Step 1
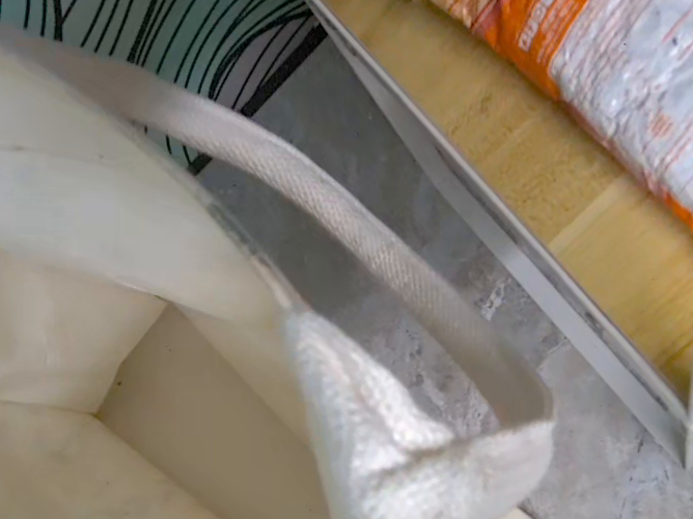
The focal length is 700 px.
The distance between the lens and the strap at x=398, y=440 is 0.103 m.
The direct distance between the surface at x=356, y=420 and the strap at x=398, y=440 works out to 0.007 m.
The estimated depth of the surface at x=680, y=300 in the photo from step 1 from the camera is 0.179 m.
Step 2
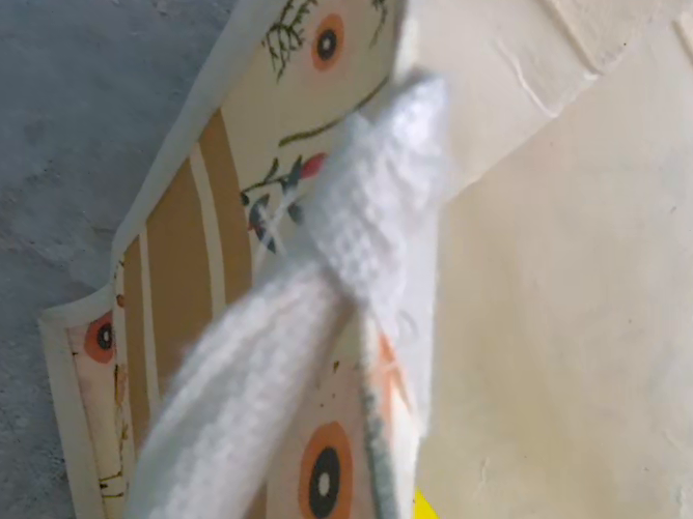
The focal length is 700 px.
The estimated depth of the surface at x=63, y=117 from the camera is 0.440 m.
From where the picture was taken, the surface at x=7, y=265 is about 0.376 m away.
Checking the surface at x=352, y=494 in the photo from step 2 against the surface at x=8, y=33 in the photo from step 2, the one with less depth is the surface at x=352, y=494 in the photo from step 2.
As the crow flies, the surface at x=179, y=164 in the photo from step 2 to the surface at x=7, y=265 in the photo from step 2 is 0.176 m.
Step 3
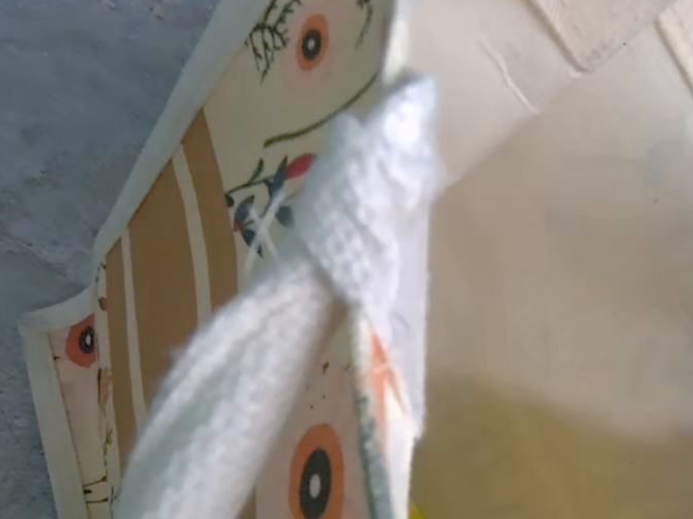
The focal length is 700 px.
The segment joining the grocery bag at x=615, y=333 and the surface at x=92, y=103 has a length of 0.345 m.
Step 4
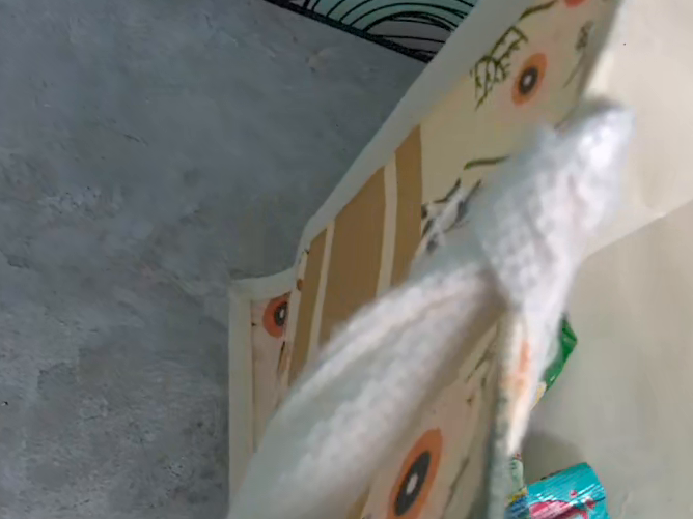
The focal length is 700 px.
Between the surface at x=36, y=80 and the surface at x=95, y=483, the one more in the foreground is the surface at x=95, y=483.
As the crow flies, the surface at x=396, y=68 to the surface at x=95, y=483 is 0.371 m.
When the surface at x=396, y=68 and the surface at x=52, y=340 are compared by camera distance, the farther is the surface at x=396, y=68.
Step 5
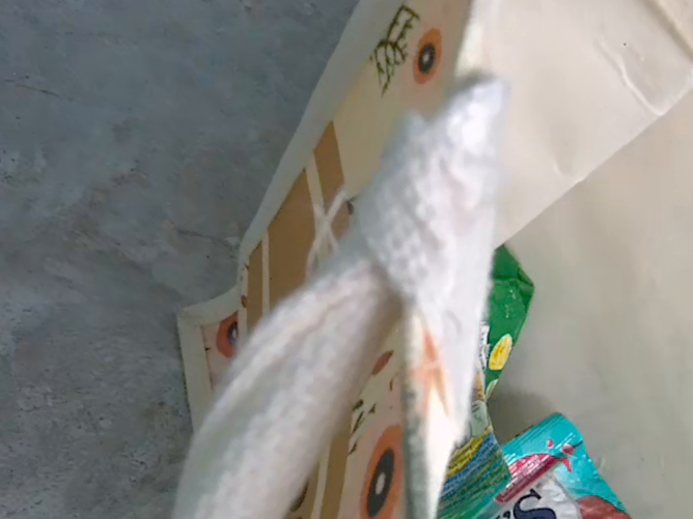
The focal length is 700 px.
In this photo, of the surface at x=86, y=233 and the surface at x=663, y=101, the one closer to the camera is the surface at x=663, y=101.
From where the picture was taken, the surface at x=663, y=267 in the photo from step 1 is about 0.184 m away.
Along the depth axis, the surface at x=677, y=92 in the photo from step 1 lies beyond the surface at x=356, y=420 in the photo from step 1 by 0.077 m.
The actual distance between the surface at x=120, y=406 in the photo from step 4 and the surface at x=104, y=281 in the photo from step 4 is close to 0.070 m.
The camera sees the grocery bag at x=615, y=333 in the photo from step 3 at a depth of 0.239 m.
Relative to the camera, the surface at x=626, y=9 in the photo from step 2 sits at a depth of 0.165 m.
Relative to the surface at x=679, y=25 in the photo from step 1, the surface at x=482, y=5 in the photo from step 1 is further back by 0.034 m.
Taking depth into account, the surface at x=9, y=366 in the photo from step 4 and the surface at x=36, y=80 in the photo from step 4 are 0.169 m apart.
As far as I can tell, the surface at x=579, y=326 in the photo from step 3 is 0.250 m from the camera.
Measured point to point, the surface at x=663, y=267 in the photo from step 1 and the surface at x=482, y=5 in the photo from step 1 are 0.088 m apart.
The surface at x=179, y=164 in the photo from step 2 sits 0.247 m from the camera.
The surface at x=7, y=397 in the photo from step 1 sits 0.375 m from the camera.
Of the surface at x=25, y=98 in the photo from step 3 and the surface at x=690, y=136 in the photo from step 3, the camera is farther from the surface at x=25, y=98 in the photo from step 3.
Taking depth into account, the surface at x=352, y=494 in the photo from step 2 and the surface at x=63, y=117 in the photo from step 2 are 0.393 m apart.
